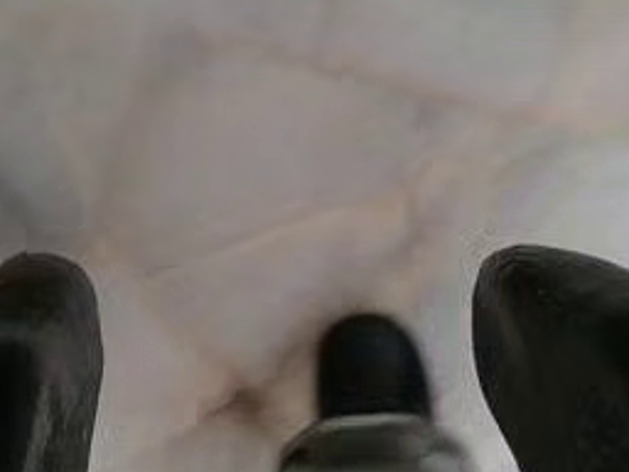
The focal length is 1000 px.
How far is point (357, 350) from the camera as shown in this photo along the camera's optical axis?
0.61m

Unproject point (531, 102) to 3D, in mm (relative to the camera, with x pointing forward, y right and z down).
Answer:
(640, 134, -84)

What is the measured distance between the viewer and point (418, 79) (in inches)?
25.35

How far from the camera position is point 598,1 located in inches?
25.31

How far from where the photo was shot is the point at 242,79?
25.57 inches

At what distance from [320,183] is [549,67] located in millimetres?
159

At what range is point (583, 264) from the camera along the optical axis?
3.81 inches

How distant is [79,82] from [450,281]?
276 mm

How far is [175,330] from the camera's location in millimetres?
641

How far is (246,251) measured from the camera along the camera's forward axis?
2.106ft

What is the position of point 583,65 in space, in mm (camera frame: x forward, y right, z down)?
(641, 165, -106)

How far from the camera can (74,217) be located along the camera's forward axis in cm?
64.9

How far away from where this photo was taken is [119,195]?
649 millimetres

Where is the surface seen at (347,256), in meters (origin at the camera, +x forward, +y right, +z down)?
(0.639, 0.020, 0.013)
